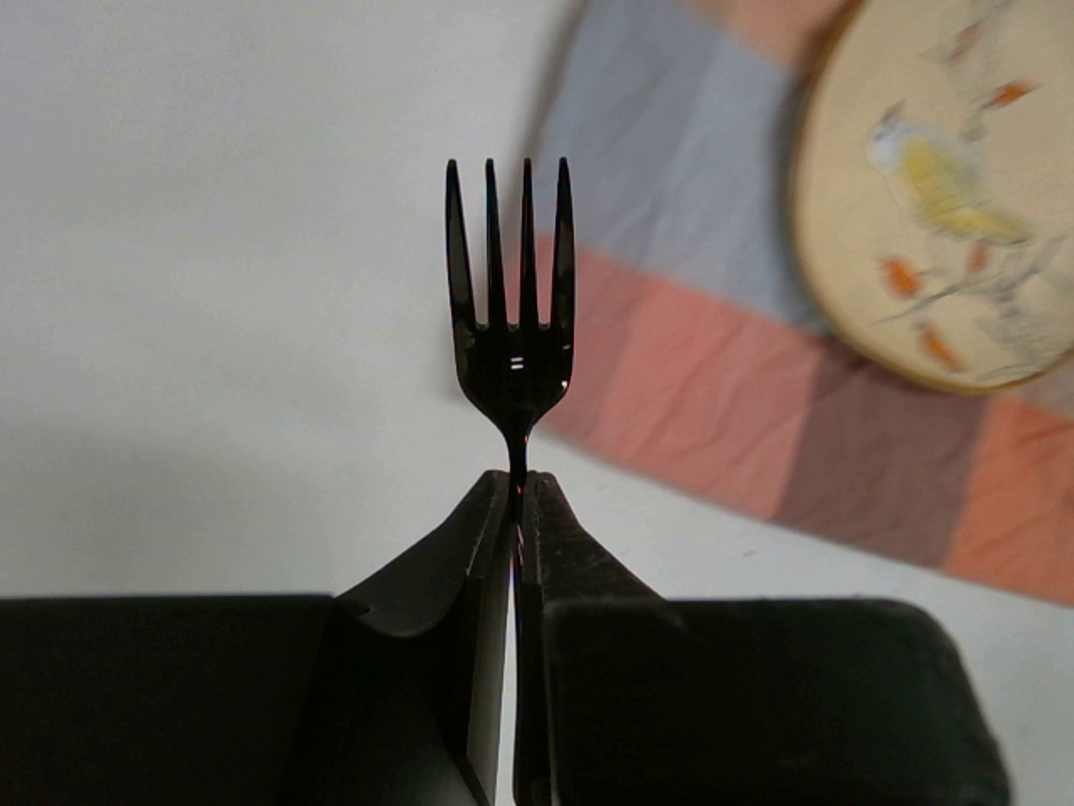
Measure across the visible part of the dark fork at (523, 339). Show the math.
Physical span ≈ 2.3 cm
Endpoints: (455, 342), (572, 337)
Apparent span = √((572 - 455)² + (342 - 337)²) = 117 px
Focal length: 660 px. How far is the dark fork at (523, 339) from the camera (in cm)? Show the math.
Depth = focal length · physical span / apparent span = 660 · 2.3 / 117 = 13.0 cm
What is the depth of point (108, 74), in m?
0.24
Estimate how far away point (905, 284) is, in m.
0.31
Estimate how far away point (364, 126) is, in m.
0.26
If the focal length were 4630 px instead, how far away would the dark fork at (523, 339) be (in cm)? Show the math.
Depth = focal length · physical span / apparent span = 4630 · 2.3 / 117 = 91.0 cm
